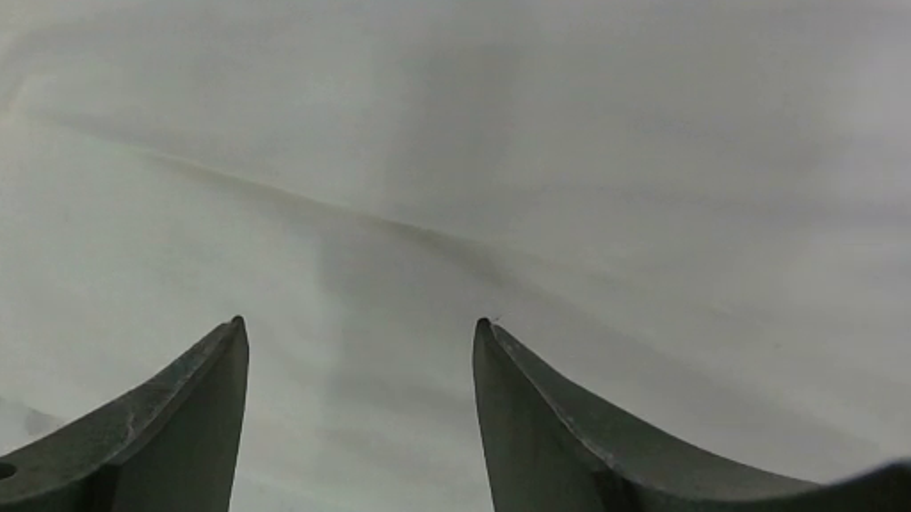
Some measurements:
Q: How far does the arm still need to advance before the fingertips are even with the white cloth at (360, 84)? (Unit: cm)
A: 8.1
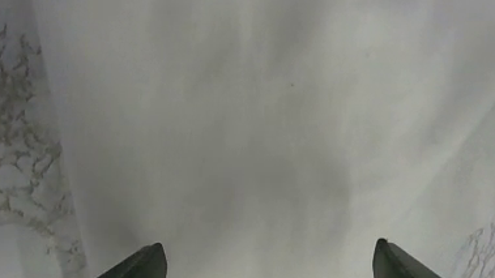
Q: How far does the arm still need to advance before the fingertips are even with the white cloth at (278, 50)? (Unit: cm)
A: 6.1
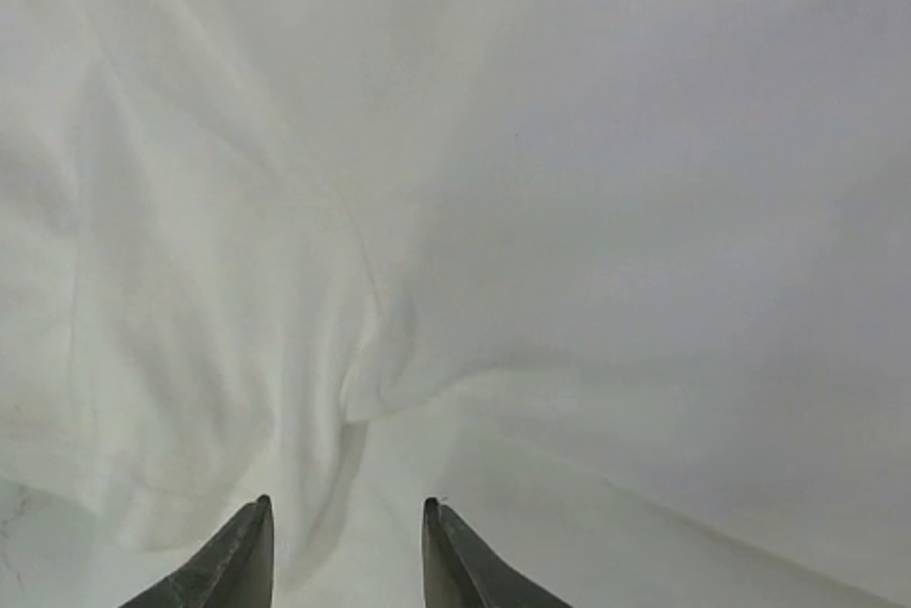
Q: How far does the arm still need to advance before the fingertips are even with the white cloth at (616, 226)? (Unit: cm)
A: 6.0
